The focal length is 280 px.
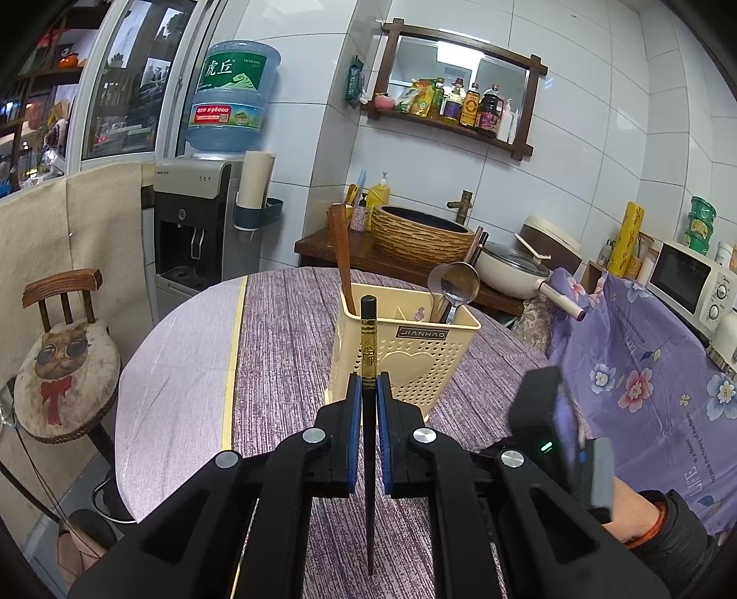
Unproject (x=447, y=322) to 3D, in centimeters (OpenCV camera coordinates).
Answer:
(8.9, 1.5, 31.5)

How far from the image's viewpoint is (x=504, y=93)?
867 mm

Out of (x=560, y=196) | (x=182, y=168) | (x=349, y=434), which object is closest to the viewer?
(x=349, y=434)

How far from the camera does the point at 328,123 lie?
0.802 m

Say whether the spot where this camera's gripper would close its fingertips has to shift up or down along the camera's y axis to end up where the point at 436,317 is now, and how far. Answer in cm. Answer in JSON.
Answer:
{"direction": "up", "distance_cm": 2.5}

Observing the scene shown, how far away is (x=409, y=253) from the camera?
87.8cm

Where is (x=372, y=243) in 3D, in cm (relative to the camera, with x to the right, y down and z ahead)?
(1.3, -24.2, 102.9)

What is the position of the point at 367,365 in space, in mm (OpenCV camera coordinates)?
(-1, 24, 118)

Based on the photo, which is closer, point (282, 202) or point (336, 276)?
point (336, 276)

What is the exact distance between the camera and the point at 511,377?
18.26 inches

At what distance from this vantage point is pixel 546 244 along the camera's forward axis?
90.7 cm

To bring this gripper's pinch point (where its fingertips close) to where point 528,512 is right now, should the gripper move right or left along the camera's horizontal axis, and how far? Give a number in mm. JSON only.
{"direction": "right", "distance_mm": 36}

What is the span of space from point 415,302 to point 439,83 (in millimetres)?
1098

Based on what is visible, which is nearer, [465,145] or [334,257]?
[334,257]

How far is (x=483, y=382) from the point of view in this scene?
0.436 metres

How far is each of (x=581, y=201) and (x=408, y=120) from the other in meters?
0.890

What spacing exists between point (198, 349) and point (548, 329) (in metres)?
0.948

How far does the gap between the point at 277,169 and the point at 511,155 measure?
3.161 ft

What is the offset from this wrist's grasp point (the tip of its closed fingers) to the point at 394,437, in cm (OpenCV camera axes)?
(0.8, 0.3, -5.3)

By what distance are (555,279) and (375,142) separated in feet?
3.033

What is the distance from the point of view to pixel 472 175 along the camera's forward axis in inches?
42.42

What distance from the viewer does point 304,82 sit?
69.6 cm

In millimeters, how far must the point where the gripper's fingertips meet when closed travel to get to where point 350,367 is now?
138

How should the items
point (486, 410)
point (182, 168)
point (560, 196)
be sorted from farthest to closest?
point (560, 196), point (182, 168), point (486, 410)

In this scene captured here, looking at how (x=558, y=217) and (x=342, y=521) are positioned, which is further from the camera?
(x=558, y=217)

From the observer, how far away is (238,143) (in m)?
0.691

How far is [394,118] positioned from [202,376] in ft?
3.924
